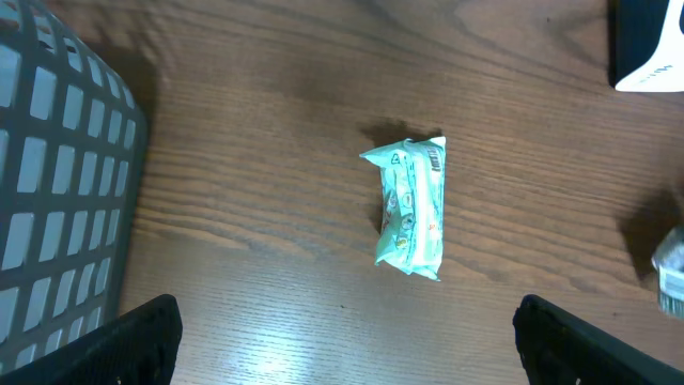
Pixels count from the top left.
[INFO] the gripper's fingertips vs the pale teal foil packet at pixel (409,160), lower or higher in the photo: lower
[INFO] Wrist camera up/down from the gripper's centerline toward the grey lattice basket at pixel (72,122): up
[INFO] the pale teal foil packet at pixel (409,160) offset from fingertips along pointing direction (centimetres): 19.5
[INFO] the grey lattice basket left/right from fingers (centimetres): 14.8 left
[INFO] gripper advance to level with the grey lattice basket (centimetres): 11.5
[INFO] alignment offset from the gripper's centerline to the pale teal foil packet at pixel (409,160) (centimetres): 5.3 right and 2.9 down
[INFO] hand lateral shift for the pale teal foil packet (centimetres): 5.3 right
